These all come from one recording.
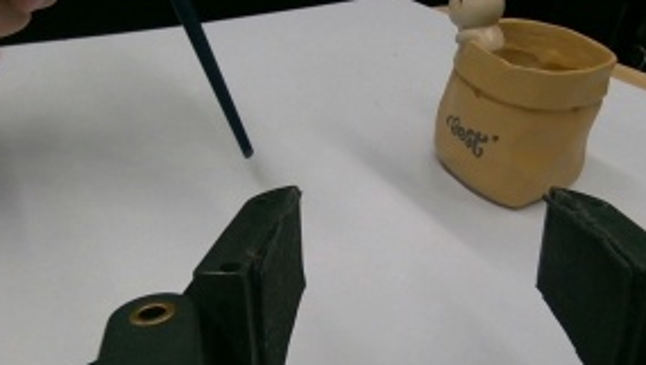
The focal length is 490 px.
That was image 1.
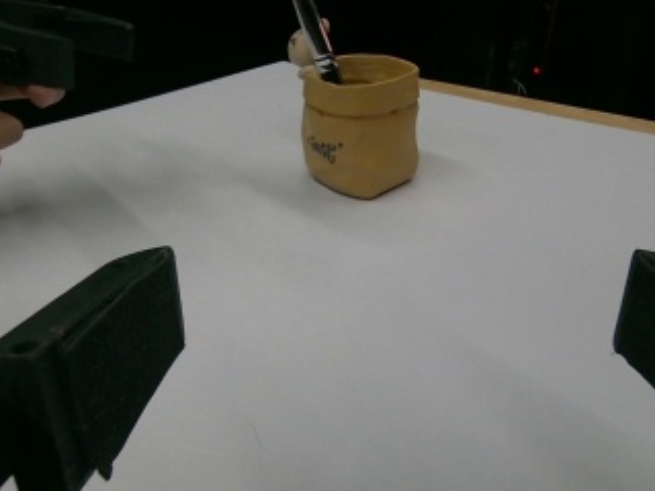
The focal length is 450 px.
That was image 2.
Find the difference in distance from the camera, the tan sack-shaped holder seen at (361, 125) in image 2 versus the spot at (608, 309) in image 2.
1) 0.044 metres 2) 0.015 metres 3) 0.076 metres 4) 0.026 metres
3
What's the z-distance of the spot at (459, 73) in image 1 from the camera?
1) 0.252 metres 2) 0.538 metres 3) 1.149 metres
1
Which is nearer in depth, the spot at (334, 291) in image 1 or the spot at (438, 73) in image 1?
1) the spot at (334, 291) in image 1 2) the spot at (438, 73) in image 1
1
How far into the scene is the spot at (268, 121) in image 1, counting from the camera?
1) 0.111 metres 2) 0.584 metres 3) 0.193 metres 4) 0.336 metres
4
